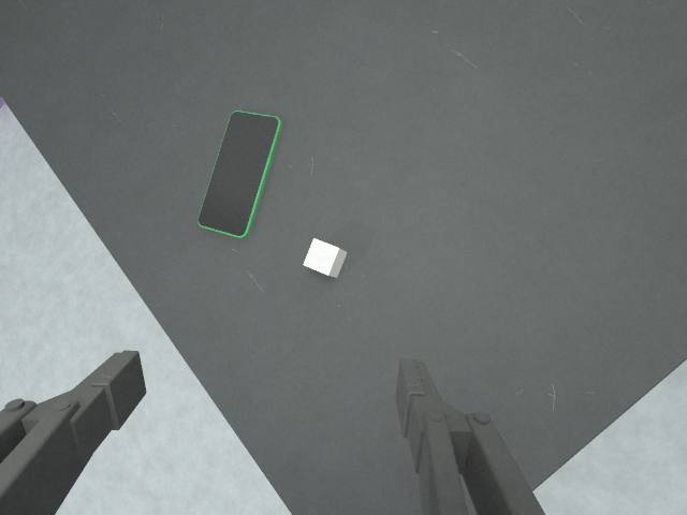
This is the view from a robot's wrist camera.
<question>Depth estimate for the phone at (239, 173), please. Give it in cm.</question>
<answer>42.6</answer>
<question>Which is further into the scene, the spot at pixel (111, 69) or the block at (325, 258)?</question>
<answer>spot at pixel (111, 69)</answer>
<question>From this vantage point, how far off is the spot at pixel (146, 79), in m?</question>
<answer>0.500</answer>
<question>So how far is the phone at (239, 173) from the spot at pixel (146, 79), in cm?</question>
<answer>22.6</answer>
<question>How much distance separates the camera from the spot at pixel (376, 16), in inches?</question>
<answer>16.1</answer>
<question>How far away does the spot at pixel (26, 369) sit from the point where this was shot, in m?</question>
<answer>1.564</answer>
